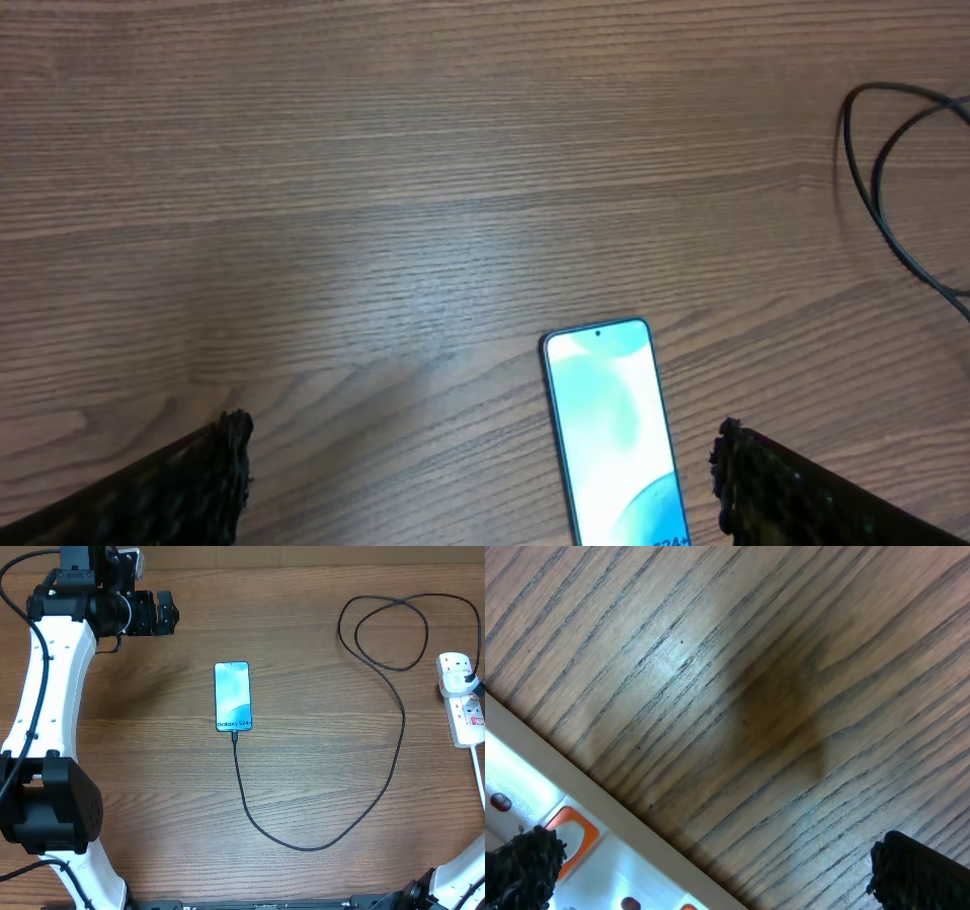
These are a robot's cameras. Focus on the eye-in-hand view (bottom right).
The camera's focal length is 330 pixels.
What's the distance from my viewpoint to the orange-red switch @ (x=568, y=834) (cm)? 10.9
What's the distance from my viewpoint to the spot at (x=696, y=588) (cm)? 11.4
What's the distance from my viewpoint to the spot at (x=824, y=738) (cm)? 12.3
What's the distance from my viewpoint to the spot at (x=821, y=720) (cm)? 12.2
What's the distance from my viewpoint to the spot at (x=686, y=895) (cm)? 11.6
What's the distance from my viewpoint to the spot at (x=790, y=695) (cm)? 12.1
